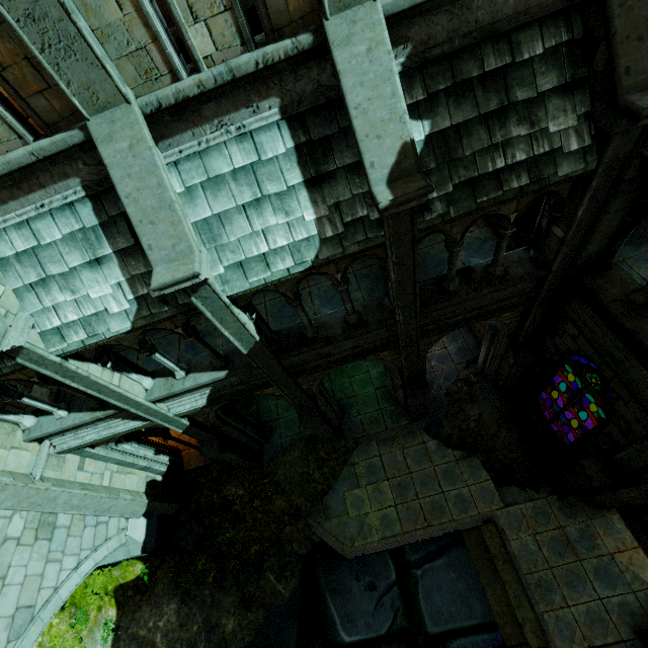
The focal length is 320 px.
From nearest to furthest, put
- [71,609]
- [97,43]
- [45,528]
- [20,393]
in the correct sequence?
1. [97,43]
2. [20,393]
3. [45,528]
4. [71,609]

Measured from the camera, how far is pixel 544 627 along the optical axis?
8.31 metres

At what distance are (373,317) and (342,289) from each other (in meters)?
1.23

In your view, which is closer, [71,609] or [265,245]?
[265,245]

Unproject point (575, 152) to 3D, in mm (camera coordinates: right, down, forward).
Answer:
(3649, -2489, 4699)

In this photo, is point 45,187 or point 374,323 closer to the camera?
point 45,187

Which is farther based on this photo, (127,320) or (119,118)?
(127,320)

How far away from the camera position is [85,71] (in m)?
3.75

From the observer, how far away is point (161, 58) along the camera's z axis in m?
3.99

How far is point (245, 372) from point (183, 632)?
30.9ft

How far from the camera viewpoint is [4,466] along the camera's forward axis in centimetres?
737

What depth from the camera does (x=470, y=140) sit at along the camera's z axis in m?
4.67

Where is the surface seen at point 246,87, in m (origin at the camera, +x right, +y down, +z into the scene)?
(-1.03, -3.13, 4.29)

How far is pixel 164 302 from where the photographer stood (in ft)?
17.5

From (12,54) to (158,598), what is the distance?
557 inches

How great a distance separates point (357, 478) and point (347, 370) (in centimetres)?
407

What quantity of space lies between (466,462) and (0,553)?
12.3 metres

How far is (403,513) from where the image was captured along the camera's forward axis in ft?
34.2

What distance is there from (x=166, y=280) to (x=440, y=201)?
162 inches

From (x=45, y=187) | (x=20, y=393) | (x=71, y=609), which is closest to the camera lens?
(x=45, y=187)

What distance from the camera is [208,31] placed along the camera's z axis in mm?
3887

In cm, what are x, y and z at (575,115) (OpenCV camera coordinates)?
(356, -295, 459)

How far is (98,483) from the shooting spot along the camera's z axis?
31.1 feet
